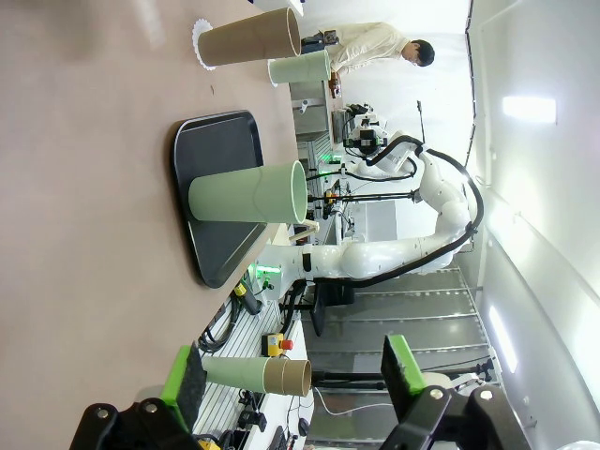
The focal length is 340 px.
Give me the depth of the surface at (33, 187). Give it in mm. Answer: The surface at (33, 187) lies at roughly 217 millimetres from the camera.
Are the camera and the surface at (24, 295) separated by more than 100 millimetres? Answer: yes
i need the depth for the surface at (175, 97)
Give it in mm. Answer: The surface at (175, 97) sits 454 millimetres from the camera.
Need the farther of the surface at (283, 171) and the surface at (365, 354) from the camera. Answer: Between the surface at (283, 171) and the surface at (365, 354), the one lying at greater depth is the surface at (365, 354).
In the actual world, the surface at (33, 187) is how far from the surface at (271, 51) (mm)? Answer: Between the surface at (33, 187) and the surface at (271, 51), the distance is 413 millimetres.
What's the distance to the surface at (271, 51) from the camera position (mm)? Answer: The surface at (271, 51) sits 492 millimetres from the camera.
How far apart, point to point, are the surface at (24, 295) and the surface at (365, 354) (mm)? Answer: As the crow flies, the surface at (24, 295) to the surface at (365, 354) is 3711 millimetres.
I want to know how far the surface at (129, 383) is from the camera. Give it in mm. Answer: The z-distance from the camera to the surface at (129, 383) is 315 millimetres.
